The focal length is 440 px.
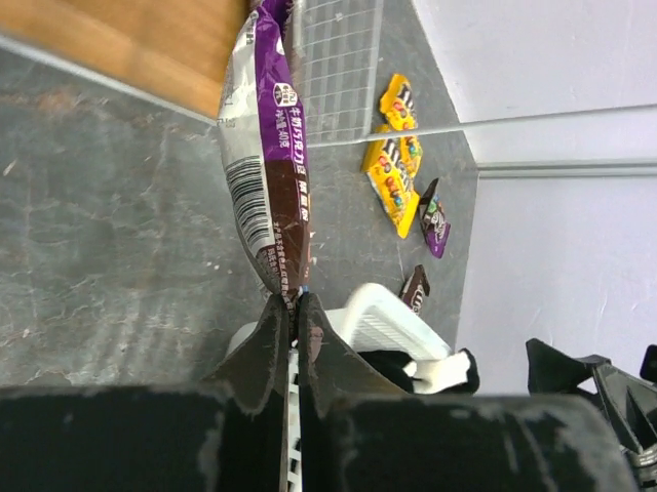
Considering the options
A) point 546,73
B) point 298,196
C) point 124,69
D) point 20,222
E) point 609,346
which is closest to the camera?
point 298,196

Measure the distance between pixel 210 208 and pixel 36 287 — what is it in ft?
0.38

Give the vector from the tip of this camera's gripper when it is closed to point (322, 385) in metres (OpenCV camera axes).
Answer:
(0.010, 0.005, -0.074)

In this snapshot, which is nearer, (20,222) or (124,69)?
(20,222)

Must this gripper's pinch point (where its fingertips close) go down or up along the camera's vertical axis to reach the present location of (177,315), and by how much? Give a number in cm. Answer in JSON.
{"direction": "down", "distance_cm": 2.3}

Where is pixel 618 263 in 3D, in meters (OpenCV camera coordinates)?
(0.535, 0.033, 0.850)

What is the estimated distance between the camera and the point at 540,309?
882mm

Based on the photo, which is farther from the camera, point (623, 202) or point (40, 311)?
point (623, 202)

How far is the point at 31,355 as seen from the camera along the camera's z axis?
0.621 feet

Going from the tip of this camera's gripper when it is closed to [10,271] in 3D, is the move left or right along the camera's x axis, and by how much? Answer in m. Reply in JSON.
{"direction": "left", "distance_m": 0.124}

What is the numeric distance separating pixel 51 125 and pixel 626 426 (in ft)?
1.60

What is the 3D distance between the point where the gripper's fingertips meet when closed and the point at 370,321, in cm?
15.4

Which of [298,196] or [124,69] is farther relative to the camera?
[124,69]

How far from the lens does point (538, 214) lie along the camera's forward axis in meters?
0.94

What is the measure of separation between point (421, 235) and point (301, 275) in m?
0.54

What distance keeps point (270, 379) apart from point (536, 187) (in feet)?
3.28

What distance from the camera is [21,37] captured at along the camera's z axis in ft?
0.57

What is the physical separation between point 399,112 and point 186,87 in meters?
0.30

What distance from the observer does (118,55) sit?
207mm

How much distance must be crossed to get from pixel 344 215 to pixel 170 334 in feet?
0.75

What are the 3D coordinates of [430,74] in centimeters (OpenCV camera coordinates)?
(14.5, -24.6, 64.3)

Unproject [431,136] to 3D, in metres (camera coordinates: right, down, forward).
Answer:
(0.152, -0.162, 0.669)

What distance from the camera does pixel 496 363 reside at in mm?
885

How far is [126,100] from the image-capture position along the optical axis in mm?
224

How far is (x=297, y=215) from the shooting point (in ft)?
0.44

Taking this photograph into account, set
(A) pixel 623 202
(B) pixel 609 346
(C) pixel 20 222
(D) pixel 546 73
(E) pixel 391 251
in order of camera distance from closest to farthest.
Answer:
(C) pixel 20 222 → (E) pixel 391 251 → (D) pixel 546 73 → (B) pixel 609 346 → (A) pixel 623 202

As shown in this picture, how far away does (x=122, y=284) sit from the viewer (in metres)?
0.23
